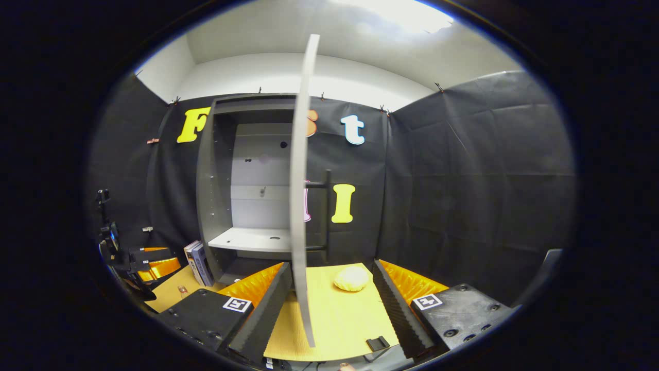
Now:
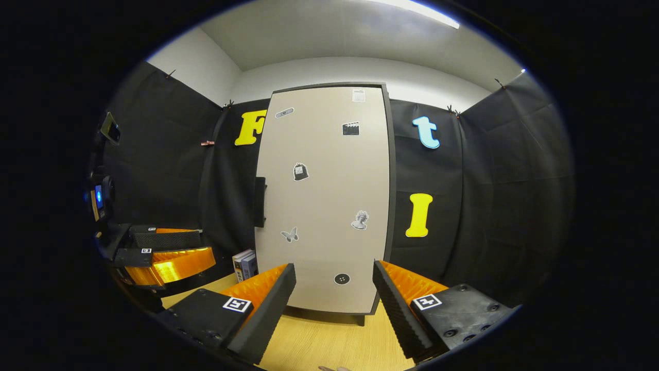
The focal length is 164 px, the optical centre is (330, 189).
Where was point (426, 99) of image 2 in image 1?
[360, 98]
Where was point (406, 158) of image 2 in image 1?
[331, 153]
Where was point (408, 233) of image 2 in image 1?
[333, 219]
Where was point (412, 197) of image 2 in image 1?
[335, 187]
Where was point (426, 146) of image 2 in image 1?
[350, 142]
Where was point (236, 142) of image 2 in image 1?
[178, 139]
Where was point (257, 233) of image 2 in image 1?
[204, 226]
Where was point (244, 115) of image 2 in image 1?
[187, 112]
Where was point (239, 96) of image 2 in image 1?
[186, 92]
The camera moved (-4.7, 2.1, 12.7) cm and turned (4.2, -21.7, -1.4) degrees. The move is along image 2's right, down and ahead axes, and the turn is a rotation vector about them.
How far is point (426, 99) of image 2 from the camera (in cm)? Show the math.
Match in image 1: (360, 98)
Lens distortion: too large to triangulate
Depth by eye ≈ 98.1 cm
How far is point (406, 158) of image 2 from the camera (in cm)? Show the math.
Match in image 1: (331, 153)
Lens distortion: too large to triangulate
Depth by eye ≈ 92.0 cm
